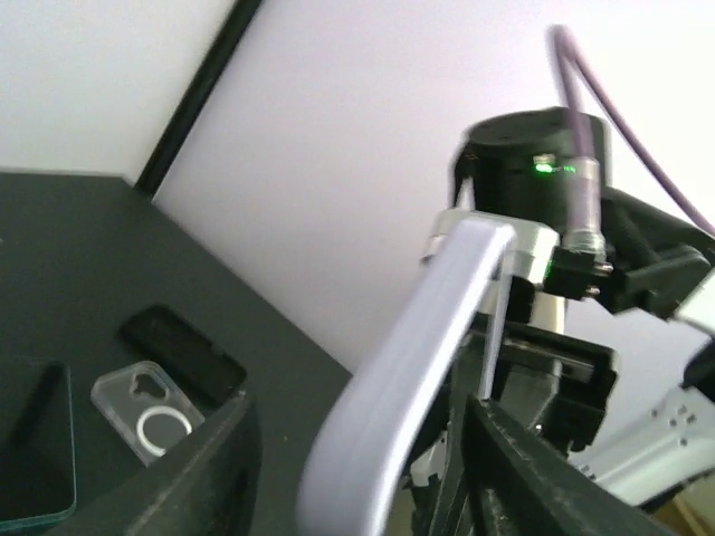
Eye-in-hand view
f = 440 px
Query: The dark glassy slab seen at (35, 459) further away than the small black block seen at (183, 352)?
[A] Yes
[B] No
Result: B
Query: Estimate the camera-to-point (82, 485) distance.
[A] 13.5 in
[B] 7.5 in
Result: A
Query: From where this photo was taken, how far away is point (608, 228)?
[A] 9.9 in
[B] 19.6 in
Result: A
